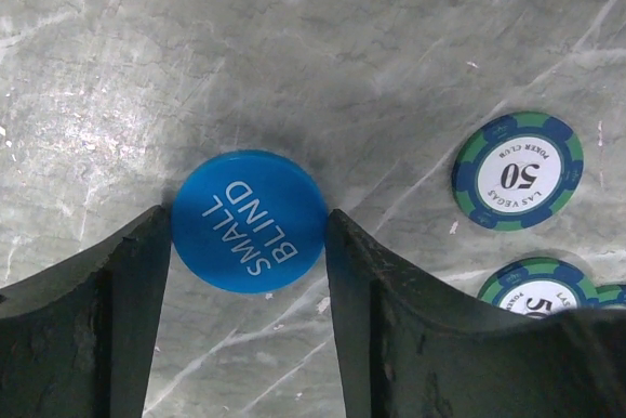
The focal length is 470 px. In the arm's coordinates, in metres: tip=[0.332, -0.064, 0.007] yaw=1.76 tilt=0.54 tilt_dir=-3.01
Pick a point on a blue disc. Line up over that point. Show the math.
Blue disc: pixel (250, 212)
Spot straight below the gripper: (247, 215)
Offset right in the image ≈ 0.002 m
Offset up in the image ≈ 0.003 m
Image right, in the arm's axes = (cos(yaw), sin(yaw)) = (cos(1.76), sin(1.76)) = (-0.188, 0.982)
Image up, in the arm's axes = (-sin(yaw), cos(yaw)) = (-0.982, -0.188)
Move = offset right × image right + offset up × image up = 0.002 × (-0.188, 0.982) + 0.003 × (-0.982, -0.188) = (-0.003, 0.001) m
Target = tip + move = (0.332, -0.064) + (-0.003, 0.001) = (0.329, -0.063) m
Length of the move = √((-0.003)² + 0.001²) = 0.003 m
Lined up before the move (within 0.02 m)? 0.003 < 0.02, so yes
